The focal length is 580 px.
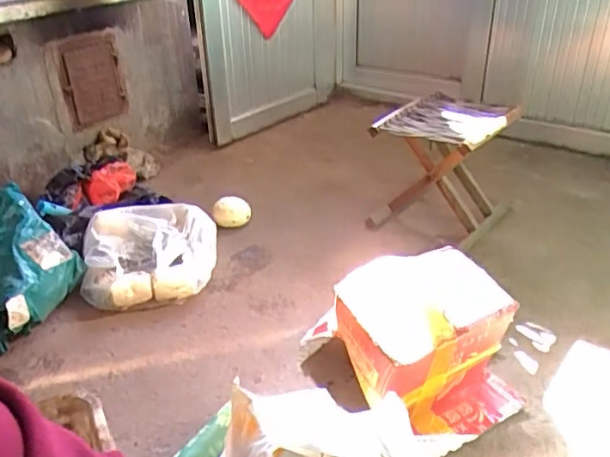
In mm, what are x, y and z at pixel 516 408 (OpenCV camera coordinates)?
(359, 305, 978)

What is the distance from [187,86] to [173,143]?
22.1 centimetres

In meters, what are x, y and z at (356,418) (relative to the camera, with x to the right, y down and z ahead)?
(0.059, 0.217, 0.659)

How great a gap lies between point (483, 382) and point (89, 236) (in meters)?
0.95

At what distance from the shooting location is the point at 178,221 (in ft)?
4.82

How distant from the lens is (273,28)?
223.1cm

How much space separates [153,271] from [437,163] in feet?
2.45

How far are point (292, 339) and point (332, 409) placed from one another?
46.1 centimetres

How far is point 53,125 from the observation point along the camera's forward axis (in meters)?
1.78

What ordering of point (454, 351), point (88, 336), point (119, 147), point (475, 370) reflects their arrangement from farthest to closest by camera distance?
point (119, 147)
point (88, 336)
point (475, 370)
point (454, 351)

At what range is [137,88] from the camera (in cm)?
202.3

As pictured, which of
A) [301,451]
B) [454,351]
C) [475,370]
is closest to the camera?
[301,451]

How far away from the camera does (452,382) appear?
3.159 ft

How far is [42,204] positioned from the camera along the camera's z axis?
1.46 metres

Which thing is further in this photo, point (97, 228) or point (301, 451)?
point (97, 228)

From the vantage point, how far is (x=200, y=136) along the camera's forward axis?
220.4 centimetres

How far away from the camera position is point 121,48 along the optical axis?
1.97m

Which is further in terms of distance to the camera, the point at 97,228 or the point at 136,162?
the point at 136,162

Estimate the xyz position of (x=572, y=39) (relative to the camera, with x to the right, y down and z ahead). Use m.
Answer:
(0.741, -0.522, 1.597)

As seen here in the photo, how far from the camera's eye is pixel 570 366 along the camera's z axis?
109.0 cm

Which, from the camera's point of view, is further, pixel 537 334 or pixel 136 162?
pixel 136 162

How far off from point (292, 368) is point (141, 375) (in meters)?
0.29

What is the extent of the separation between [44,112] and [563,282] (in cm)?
152.9
